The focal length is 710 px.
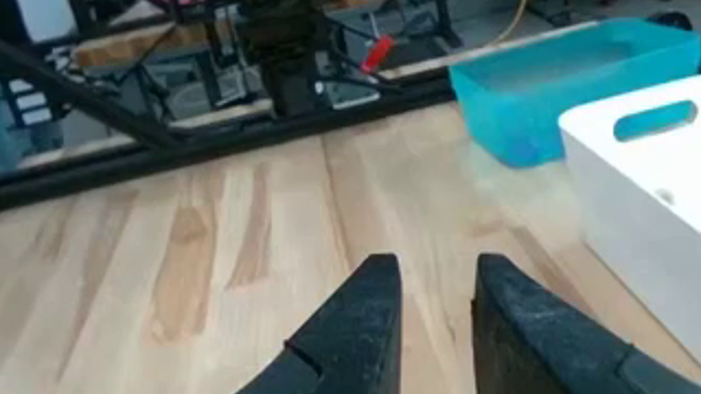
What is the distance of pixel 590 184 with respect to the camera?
397 millimetres

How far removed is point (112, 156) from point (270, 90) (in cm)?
18.9

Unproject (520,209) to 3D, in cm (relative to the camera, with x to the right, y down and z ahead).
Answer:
(11.2, 0.8, 46.5)

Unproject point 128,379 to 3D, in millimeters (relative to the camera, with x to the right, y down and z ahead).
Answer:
(-121, 100, 399)

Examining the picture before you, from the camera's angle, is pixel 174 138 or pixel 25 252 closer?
pixel 25 252

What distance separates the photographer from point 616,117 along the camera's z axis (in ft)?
1.411

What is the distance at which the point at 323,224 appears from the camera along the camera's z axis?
51.1 cm

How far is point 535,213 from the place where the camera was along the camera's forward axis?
1.502ft

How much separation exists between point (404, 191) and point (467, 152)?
76 millimetres

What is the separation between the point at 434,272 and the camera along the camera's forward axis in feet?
1.392

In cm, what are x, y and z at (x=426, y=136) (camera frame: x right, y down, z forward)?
(6.6, -5.3, 62.1)

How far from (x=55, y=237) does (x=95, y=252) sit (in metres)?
0.069

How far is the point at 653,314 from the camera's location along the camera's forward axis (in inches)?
13.82

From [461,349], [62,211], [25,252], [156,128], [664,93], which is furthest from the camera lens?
[156,128]

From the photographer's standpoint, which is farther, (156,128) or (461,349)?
(156,128)

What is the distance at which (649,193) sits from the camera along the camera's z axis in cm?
31.9

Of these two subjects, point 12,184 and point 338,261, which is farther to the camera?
point 12,184

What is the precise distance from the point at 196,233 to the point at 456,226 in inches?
8.04

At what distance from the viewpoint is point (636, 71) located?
1.783 ft

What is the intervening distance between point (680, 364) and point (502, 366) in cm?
26.5

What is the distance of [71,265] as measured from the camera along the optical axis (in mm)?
548

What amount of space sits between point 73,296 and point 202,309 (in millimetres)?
113

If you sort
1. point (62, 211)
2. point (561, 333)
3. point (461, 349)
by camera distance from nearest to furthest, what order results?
point (561, 333)
point (461, 349)
point (62, 211)
